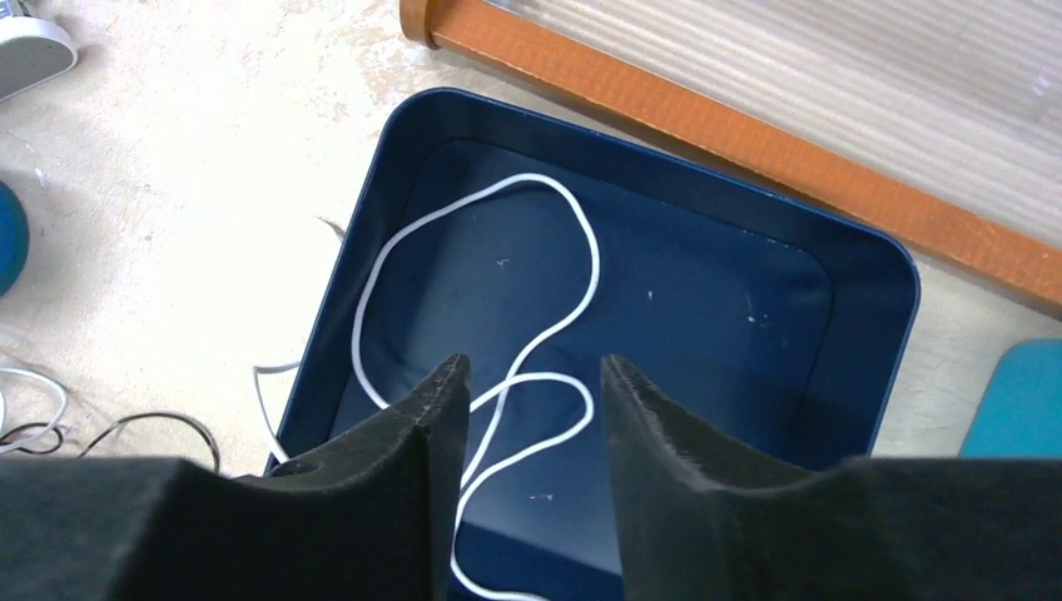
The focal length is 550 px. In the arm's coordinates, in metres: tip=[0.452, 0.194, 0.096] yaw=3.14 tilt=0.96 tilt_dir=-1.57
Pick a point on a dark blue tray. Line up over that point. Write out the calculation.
Dark blue tray: pixel (764, 332)
Going straight down, the gripper lands at: (538, 357)
Gap right in the picture ≈ 0.095 m
Gap up in the picture ≈ 0.010 m
Picture right, in the arm's axes = (cos(yaw), sin(yaw)) = (cos(3.14), sin(3.14)) = (-1.000, 0.002)
Picture up, in the arm's axes = (-sin(yaw), cos(yaw)) = (-0.002, -1.000)
Move = gap right × picture right + gap up × picture up = 0.095 × (-1.000, 0.002) + 0.010 × (-0.002, -1.000) = (-0.095, -0.010) m
Goal = tip + move = (0.452, 0.194) + (-0.095, -0.010) = (0.357, 0.184) m
Length of the move = √((-0.095)² + (-0.010)²) = 0.096 m
Lined up before moving (within 0.02 m)? 0.096 ≥ 0.02, so no
